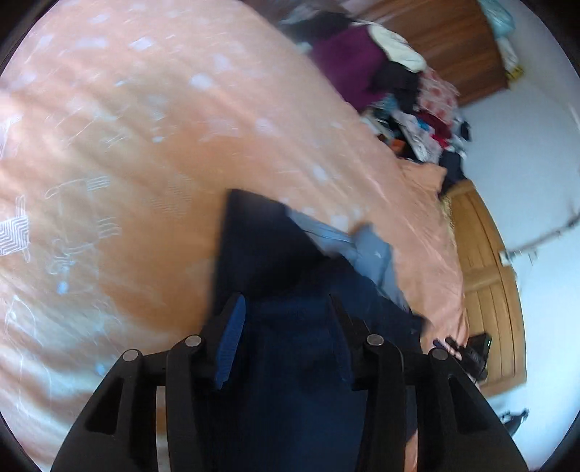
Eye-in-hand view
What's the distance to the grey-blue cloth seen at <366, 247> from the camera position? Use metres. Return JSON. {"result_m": 0.315}
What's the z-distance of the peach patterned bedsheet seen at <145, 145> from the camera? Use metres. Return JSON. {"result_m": 0.122}
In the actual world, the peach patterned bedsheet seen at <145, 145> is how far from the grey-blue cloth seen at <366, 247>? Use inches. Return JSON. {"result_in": 11.7}
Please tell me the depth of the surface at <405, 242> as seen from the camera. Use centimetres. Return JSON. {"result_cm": 58.8}
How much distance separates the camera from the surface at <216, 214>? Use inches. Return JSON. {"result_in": 6.1}
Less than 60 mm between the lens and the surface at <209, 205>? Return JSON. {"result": false}
